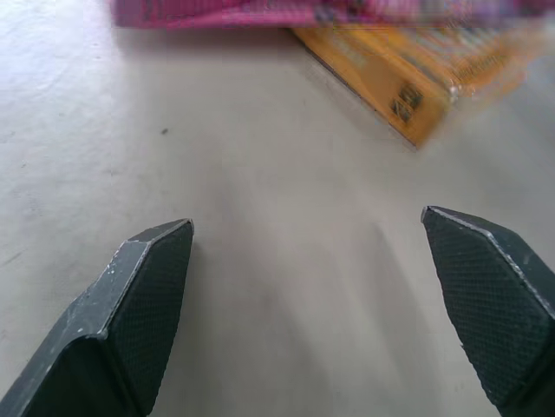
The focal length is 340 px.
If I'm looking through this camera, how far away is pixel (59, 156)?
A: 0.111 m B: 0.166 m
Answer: A
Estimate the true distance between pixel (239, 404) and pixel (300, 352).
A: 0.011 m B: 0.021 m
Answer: B
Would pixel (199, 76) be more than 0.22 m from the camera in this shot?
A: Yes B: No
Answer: B
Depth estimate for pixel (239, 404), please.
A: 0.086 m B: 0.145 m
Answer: A
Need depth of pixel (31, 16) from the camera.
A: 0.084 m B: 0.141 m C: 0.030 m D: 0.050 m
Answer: B
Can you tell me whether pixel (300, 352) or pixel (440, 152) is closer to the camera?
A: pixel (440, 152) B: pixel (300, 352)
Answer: B
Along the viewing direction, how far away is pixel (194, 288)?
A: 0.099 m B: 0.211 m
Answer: A
